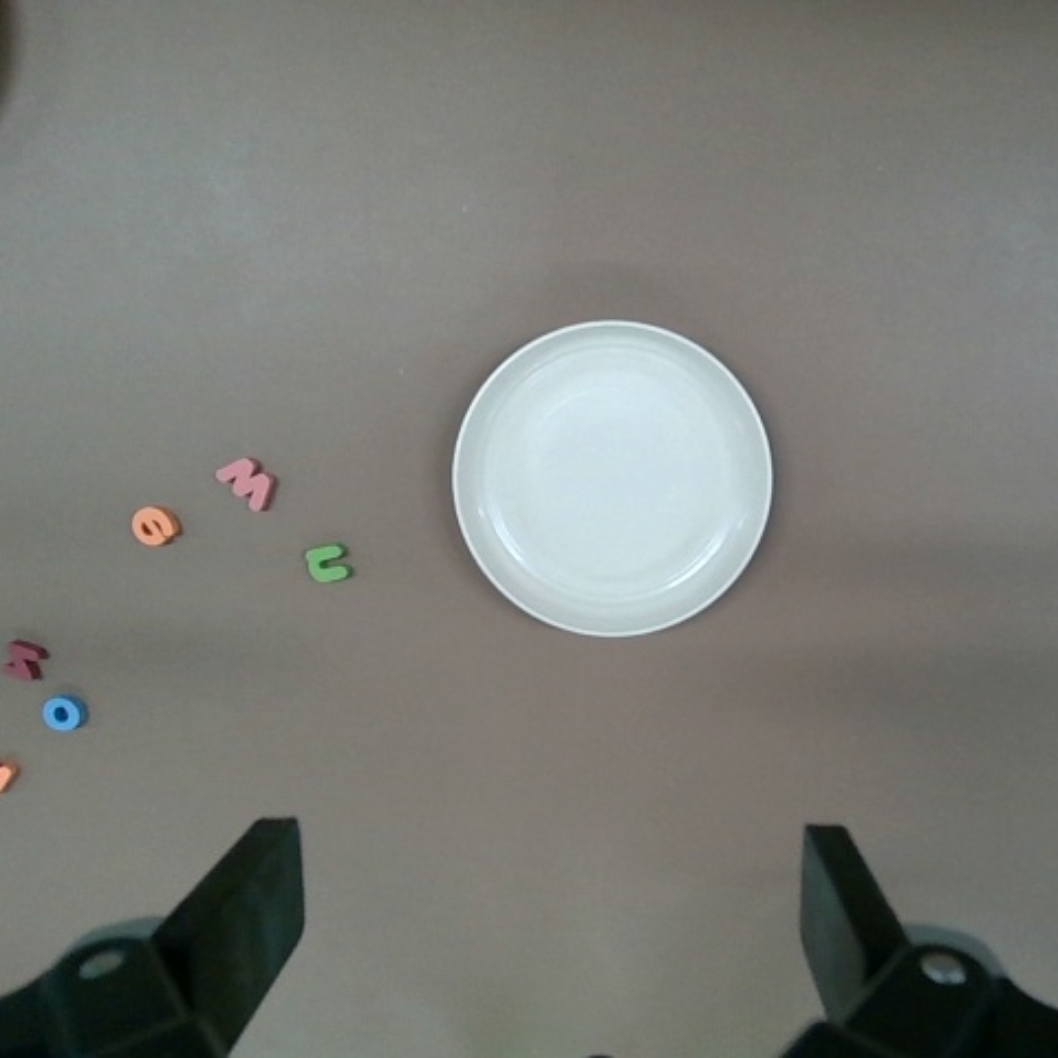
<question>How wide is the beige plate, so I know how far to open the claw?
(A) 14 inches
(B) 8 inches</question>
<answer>B</answer>
